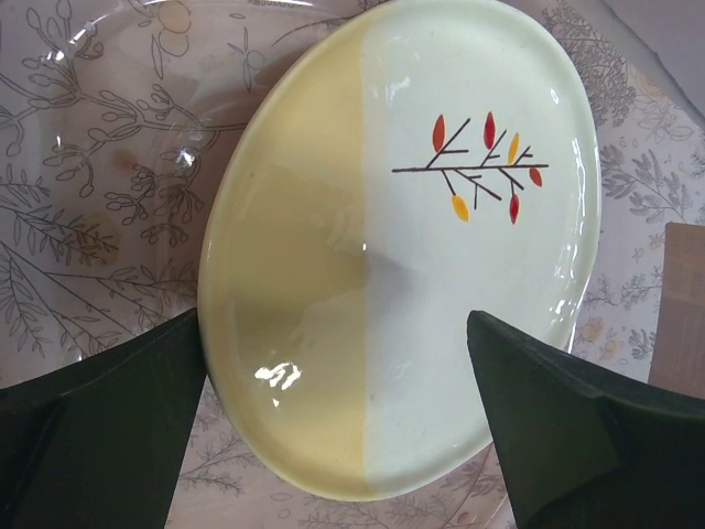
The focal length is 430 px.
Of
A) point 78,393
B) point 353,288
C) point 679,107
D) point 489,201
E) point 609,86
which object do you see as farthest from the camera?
point 679,107

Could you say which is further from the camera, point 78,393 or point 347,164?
point 347,164

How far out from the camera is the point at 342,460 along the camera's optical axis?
179mm

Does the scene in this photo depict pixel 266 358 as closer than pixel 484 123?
Yes

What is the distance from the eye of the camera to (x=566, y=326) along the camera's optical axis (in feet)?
0.780

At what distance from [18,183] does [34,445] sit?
0.111 m

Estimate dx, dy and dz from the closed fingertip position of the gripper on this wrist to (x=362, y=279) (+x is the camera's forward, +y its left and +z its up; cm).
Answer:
(1.9, -0.9, 1.4)

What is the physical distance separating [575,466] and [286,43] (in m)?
0.158

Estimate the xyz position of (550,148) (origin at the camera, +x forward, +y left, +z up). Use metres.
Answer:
(0.200, -0.096, 0.056)

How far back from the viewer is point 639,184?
253 mm

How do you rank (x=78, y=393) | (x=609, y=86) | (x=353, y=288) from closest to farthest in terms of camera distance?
(x=78, y=393) → (x=353, y=288) → (x=609, y=86)

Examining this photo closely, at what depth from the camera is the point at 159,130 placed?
0.497ft

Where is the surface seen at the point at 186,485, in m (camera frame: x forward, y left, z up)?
(0.194, 0.071, -0.098)

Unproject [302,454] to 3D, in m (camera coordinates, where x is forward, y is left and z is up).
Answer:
(0.166, 0.016, -0.072)

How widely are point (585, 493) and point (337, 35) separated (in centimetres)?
14.1

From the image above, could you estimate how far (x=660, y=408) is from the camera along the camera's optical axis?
6.8 cm

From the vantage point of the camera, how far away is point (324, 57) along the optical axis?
140mm

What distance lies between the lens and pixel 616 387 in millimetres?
82

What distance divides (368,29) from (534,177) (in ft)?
0.345

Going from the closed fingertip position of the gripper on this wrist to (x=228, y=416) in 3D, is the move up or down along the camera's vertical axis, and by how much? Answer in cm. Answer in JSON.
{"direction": "down", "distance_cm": 3.0}

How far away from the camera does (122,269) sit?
0.523ft

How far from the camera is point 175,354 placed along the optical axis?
0.118 m

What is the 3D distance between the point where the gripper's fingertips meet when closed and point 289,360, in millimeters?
25

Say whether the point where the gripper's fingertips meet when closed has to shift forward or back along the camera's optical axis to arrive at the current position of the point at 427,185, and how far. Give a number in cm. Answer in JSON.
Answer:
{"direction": "forward", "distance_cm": 2.6}

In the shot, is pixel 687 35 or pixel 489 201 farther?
pixel 687 35

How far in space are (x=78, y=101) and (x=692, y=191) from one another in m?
0.338
